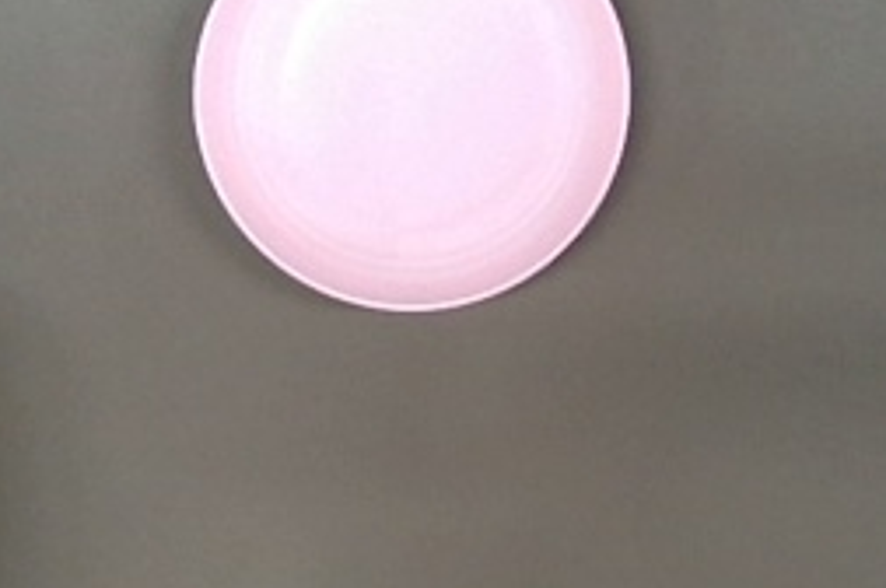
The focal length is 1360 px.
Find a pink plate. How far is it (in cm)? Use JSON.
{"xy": [414, 57], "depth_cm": 63.5}
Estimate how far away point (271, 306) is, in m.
0.661
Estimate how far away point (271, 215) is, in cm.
63.6
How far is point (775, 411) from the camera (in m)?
0.660
